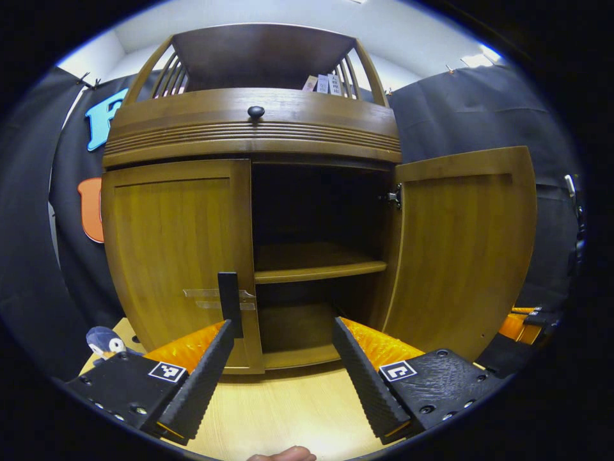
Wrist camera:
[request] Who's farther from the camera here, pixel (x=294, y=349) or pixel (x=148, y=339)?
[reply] Pixel (x=294, y=349)
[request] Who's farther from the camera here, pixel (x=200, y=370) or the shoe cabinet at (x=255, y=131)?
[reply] The shoe cabinet at (x=255, y=131)
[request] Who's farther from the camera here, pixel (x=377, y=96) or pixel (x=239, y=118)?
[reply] Pixel (x=377, y=96)
